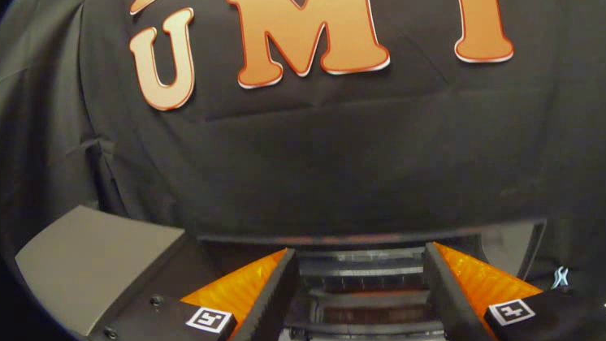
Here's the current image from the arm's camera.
Q1. distance the spot at pixel column 529, row 13 and the spot at pixel column 327, row 118
Report lengths in centimeters. Format: JSON
A1. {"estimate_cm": 61.0}

Q2. Estimate how far from the lens the spot at pixel column 529, row 13 is. Report lengths in centimeters. Format: JSON
A2. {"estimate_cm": 34.9}

Q3. i need the depth for the spot at pixel column 166, row 265
Report lengths in centimeters. Format: JSON
A3. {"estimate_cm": 26.5}

Q4. Which is the more distant of the spot at pixel column 480, row 274 and the spot at pixel column 486, row 139? Format: JSON
A4. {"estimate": "spot at pixel column 486, row 139"}

